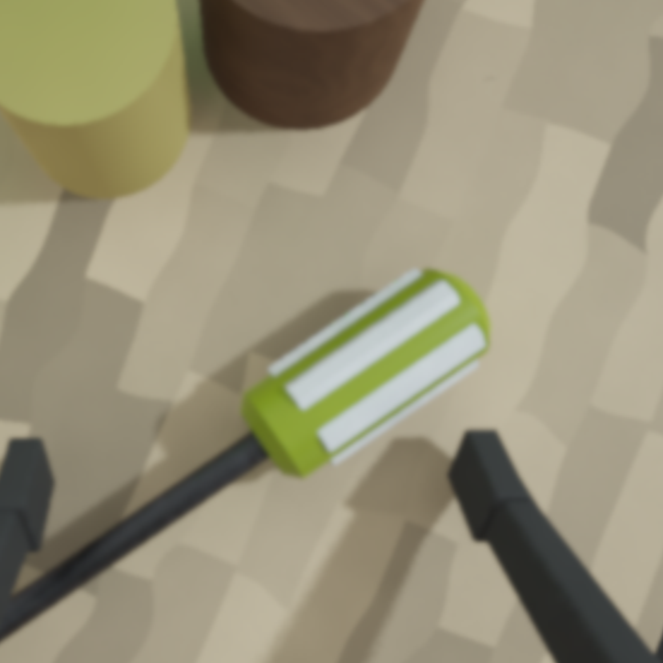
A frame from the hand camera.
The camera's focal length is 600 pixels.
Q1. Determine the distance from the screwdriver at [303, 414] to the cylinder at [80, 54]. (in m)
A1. 0.078

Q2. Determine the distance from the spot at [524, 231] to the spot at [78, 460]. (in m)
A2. 0.116

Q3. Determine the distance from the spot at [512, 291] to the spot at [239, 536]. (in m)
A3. 0.085

